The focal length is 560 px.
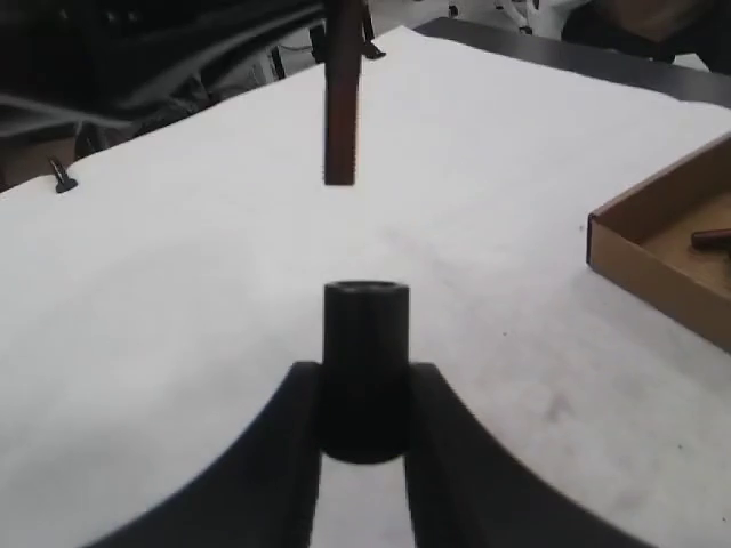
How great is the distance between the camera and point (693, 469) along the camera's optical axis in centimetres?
24.5

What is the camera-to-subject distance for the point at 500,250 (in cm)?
38.2

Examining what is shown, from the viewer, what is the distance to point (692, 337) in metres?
0.30

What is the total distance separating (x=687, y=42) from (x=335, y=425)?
1.51 meters

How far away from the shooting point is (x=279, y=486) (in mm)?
73

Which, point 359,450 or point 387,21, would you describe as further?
point 387,21

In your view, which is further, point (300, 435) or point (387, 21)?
point (387, 21)

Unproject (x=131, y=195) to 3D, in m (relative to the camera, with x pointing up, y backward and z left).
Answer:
(0.051, -0.542, 0.226)

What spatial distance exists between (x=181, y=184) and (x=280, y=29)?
41.2cm

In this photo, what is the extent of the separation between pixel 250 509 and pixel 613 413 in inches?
9.83

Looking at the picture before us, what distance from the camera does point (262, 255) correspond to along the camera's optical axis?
0.43 m

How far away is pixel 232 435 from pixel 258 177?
28.0 cm

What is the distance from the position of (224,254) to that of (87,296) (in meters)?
0.11

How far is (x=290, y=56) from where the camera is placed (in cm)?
267.1

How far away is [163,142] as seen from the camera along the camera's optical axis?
0.63 metres

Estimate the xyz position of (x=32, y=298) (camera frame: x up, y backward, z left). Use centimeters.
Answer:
(-3.8, -43.9, 25.9)

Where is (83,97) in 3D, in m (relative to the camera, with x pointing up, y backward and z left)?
(0.038, -0.141, 0.070)

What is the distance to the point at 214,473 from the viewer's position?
0.250 ft

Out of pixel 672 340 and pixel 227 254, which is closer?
pixel 672 340

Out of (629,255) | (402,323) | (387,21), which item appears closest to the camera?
(402,323)

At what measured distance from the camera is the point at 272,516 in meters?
0.07

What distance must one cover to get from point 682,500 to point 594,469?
3.5 cm

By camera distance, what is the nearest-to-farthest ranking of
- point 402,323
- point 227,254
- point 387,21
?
point 402,323, point 227,254, point 387,21
